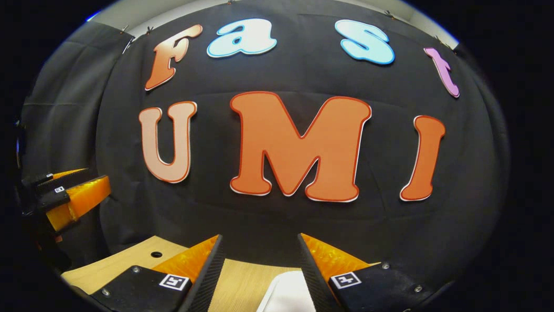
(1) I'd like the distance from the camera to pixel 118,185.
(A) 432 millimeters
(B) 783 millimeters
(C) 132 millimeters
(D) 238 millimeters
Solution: A
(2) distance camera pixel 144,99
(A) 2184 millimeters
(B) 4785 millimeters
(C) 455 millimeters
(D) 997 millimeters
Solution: C
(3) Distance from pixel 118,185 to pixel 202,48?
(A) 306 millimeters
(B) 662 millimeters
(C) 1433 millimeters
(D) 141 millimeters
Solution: B
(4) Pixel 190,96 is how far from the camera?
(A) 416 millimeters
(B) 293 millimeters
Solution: A
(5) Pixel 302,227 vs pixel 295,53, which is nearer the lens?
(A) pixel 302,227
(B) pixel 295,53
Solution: B
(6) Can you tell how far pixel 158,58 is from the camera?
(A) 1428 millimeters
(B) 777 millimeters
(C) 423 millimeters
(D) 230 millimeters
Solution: C
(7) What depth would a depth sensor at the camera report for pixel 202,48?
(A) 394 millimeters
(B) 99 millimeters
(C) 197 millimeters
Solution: A
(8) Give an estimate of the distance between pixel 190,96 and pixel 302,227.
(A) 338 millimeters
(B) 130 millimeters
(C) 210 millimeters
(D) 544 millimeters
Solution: D
